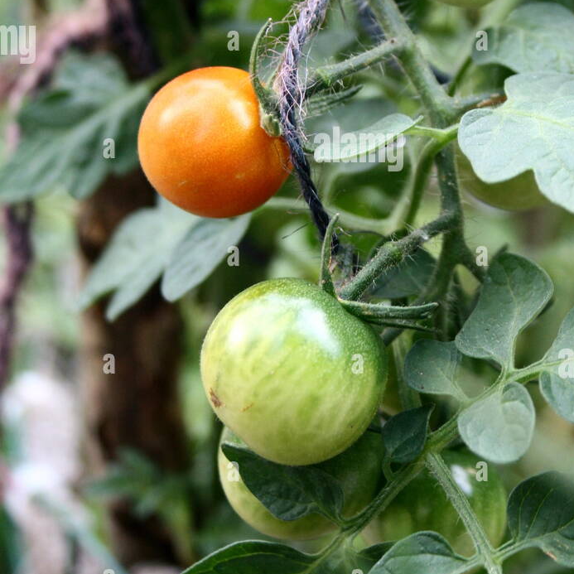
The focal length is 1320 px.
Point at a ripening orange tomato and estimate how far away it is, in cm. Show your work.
Pixel: (211, 144)
Edges: (167, 84), (256, 206)
Apparent span = √((256 - 167)² + (206 - 84)²) = 151 px
True span ≈ 3.6 cm
Depth = focal length · true span / apparent span = 1320 · 3.6 / 151 = 31.5 cm
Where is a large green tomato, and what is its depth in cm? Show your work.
Pixel: (291, 373)
Edges: (224, 306), (360, 435)
Apparent span = √((360 - 224)² + (435 - 306)²) = 187 px
True span ≈ 4.2 cm
Depth = focal length · true span / apparent span = 1320 · 4.2 / 187 = 29.6 cm
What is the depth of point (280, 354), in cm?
29.1
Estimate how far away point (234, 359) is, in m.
0.29
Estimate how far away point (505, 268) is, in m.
0.32
